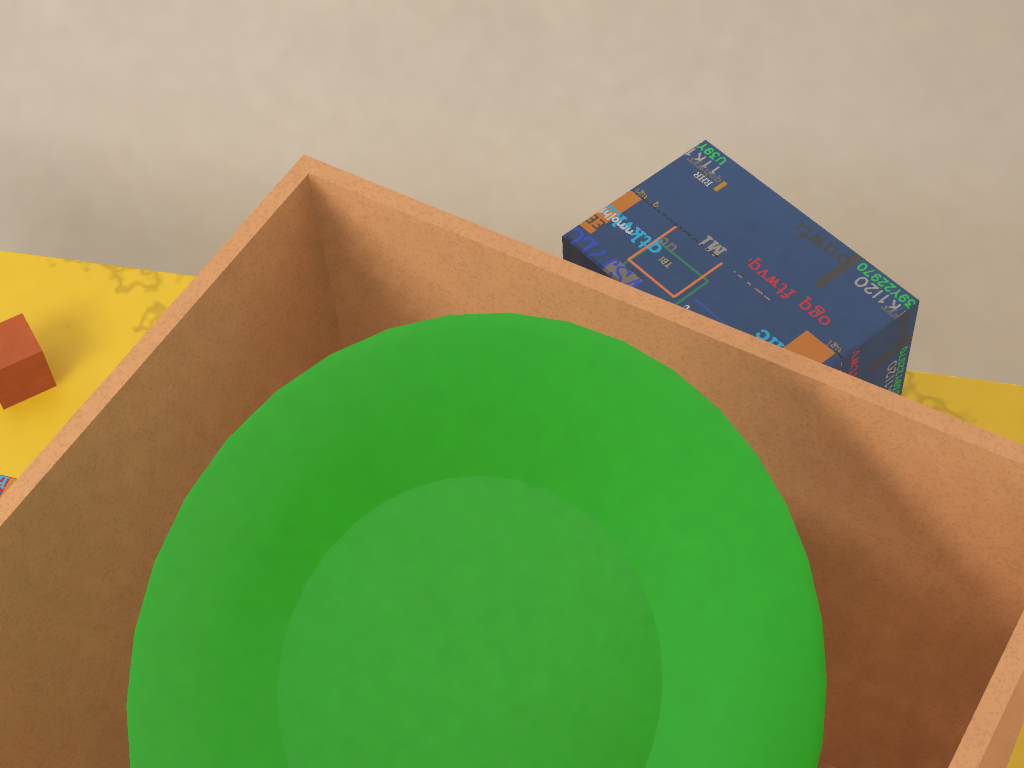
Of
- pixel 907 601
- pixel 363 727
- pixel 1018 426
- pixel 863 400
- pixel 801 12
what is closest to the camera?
pixel 363 727

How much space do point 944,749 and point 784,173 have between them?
406 mm

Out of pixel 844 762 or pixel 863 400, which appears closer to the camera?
pixel 863 400

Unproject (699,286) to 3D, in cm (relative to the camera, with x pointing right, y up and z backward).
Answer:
(6.1, 3.2, -59.3)

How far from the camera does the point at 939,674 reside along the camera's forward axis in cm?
58.9

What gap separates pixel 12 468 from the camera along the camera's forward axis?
77.9 centimetres

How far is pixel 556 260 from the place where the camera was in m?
0.542

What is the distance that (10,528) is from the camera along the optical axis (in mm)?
500

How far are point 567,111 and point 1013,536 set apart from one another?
19.15 inches

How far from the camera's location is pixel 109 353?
81.5 centimetres

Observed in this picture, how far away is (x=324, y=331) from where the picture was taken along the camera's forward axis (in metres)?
0.621

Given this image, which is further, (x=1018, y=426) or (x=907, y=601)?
(x=1018, y=426)

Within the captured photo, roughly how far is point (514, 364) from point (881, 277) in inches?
6.63

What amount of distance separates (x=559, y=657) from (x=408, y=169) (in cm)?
56.1

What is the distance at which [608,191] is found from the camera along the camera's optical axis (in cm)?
99.3

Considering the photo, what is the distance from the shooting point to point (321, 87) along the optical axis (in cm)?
97.6

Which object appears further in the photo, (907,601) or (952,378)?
(952,378)

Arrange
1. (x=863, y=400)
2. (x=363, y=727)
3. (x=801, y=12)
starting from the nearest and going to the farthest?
(x=363, y=727) < (x=863, y=400) < (x=801, y=12)

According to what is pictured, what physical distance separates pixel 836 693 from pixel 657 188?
7.26 inches

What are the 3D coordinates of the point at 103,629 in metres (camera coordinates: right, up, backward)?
(-0.126, -0.076, -0.566)

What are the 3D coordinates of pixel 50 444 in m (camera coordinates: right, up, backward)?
(-0.128, -0.017, -0.511)

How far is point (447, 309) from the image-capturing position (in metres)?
0.585

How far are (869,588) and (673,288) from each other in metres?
0.114
